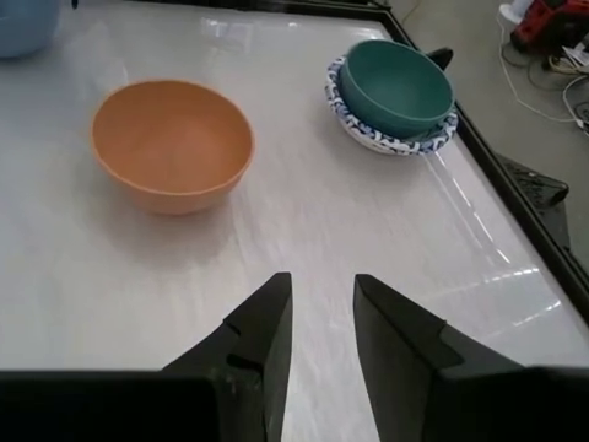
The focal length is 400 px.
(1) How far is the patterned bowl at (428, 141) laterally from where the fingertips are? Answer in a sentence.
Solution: Measured sideways from the fingers, the position of the patterned bowl at (428, 141) is 6.8 inches to the right.
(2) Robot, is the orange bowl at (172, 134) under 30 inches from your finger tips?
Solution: Yes
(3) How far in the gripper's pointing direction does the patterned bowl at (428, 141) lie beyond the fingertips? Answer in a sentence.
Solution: Along the gripper's pointing direction, the patterned bowl at (428, 141) lies ahead of the fingertips by 16.3 inches.
